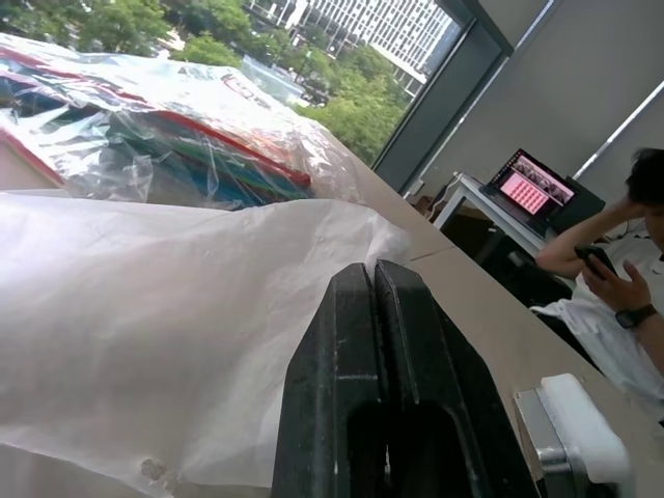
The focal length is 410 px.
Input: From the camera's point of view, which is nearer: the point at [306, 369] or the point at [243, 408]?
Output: That would be the point at [306, 369].
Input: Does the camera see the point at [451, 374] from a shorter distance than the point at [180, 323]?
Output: Yes
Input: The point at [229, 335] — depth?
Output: Depth: 4.1 inches.
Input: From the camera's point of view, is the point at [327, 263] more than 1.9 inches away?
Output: Yes
